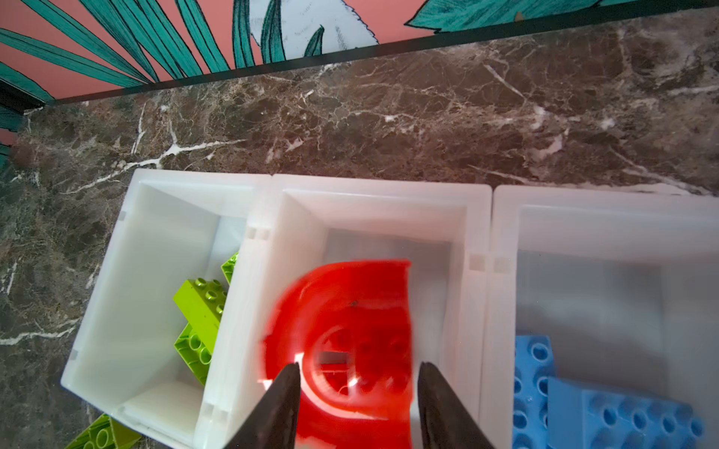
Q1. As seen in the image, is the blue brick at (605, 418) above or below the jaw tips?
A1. below

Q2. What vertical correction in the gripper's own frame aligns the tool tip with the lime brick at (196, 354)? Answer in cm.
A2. 9.8 down

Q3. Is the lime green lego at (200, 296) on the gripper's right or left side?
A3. left

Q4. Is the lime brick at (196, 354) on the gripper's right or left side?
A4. left

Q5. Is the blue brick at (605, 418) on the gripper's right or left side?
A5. right

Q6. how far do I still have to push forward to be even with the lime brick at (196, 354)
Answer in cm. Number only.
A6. 8.9

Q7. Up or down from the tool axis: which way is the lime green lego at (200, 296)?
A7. down

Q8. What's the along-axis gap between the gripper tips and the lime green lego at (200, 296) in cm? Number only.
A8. 9.7

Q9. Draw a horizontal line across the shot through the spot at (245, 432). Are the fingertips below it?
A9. no

